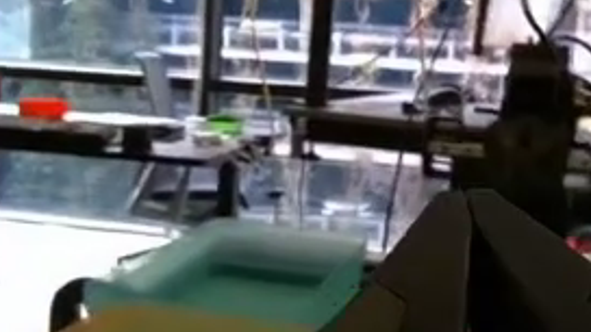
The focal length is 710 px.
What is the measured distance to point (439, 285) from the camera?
2.87 inches

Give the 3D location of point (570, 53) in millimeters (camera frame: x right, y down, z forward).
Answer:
(268, -109, 649)

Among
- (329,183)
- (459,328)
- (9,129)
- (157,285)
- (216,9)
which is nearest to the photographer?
(459,328)

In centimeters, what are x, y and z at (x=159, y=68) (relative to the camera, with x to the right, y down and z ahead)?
(-59.3, -44.3, 323.1)

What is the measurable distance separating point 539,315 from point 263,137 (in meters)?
2.498

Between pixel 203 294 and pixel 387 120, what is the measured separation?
608 millimetres

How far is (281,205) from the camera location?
2.821 metres

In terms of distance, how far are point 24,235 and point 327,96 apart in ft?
8.816

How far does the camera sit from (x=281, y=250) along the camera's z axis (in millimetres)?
791

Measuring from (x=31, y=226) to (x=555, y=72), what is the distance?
11.701 ft

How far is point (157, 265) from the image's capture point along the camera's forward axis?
2.434ft

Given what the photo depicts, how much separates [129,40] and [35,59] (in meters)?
0.520

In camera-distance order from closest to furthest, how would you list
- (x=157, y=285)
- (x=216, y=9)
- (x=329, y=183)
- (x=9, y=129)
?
(x=157, y=285), (x=9, y=129), (x=329, y=183), (x=216, y=9)

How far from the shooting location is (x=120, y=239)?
11.638ft

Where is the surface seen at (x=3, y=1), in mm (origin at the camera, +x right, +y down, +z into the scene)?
(-1473, -852, 3752)

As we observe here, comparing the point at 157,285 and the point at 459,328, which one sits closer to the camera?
the point at 459,328

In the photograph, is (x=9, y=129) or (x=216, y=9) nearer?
(x=9, y=129)

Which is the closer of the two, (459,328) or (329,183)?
(459,328)

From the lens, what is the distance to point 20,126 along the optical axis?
2312 millimetres

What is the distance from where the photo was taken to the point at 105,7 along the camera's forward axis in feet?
11.870

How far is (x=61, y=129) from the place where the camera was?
229.6cm

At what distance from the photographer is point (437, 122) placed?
64.0cm

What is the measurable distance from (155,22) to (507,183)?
3189 millimetres
